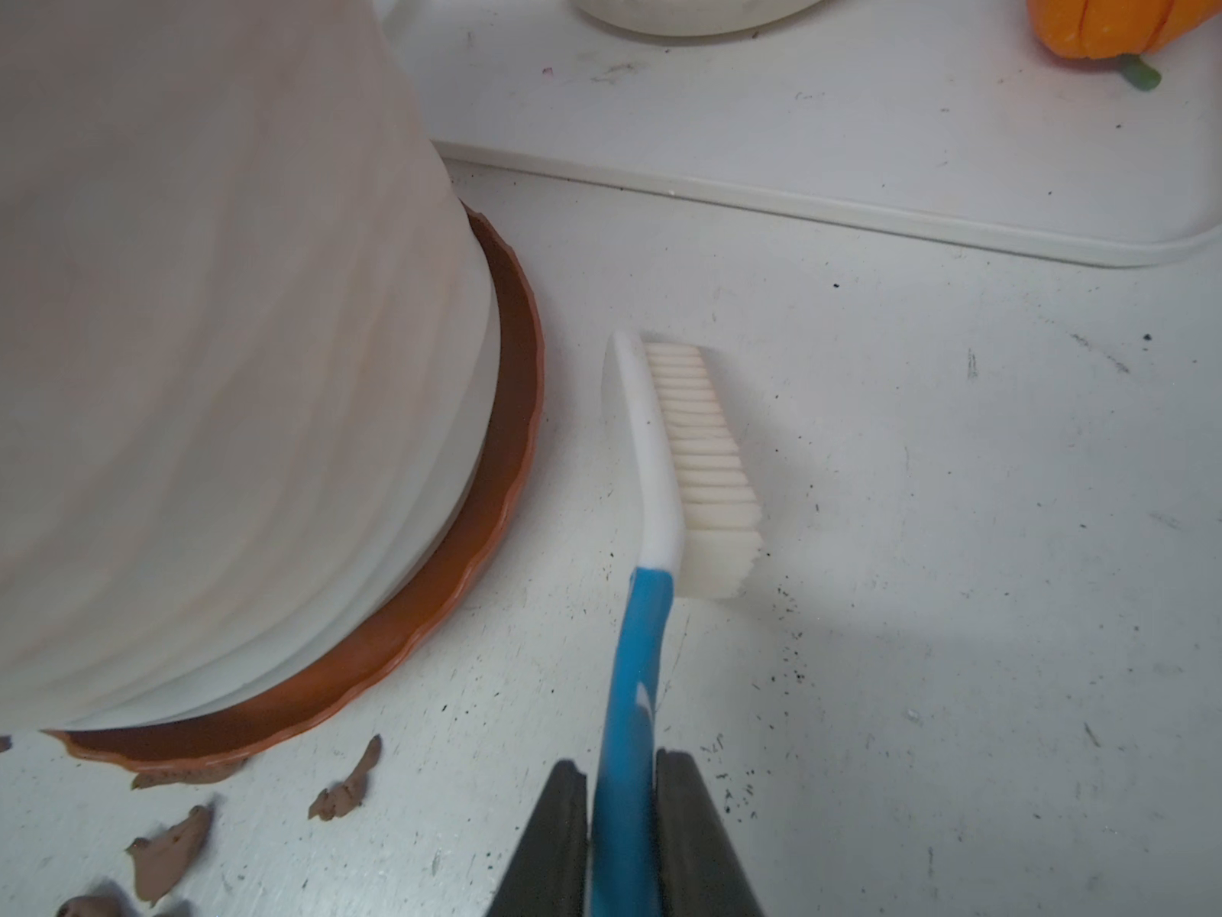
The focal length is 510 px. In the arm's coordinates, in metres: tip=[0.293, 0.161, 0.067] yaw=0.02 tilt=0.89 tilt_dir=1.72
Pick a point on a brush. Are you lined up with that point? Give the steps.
Brush: at (649, 446)
Spot straight below the gripper: (603, 768)
Error right in the image ≈ 0.011 m
Error up in the image ≈ 0.071 m
Image right, in the arm's axes = (cos(yaw), sin(yaw)) = (cos(0.02), sin(0.02)) = (1.000, 0.020)
Image up, in the arm's axes = (-sin(yaw), cos(yaw)) = (-0.020, 1.000)
Move = error right * image right + error up * image up = 0.011 * (1.000, 0.020) + 0.071 * (-0.020, 1.000) = (0.010, 0.071) m
Goal = tip + move = (0.293, 0.161) + (0.010, 0.071) = (0.303, 0.232) m
Distance to move = sqrt(0.010^2 + 0.071^2) = 0.072 m
Lined up (within 0.02 m)? 0.072 >= 0.02, so no
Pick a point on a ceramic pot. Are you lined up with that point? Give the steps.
Ceramic pot: at (137, 357)
Spot straight below the gripper: (603, 768)
Error right in the image ≈ -0.065 m
Error up in the image ≈ 0.054 m
Image right, in the arm's axes = (cos(yaw), sin(yaw)) = (cos(0.02), sin(0.02)) = (1.000, 0.020)
Image up, in the arm's axes = (-sin(yaw), cos(yaw)) = (-0.020, 1.000)
Move = error right * image right + error up * image up = -0.065 * (1.000, 0.020) + 0.054 * (-0.020, 1.000) = (-0.066, 0.053) m
Goal = tip + move = (0.293, 0.161) + (-0.066, 0.053) = (0.227, 0.214) m
Distance to move = sqrt((-0.066)^2 + 0.053^2) = 0.085 m
Lined up (within 0.02 m)? 0.085 >= 0.02, so no
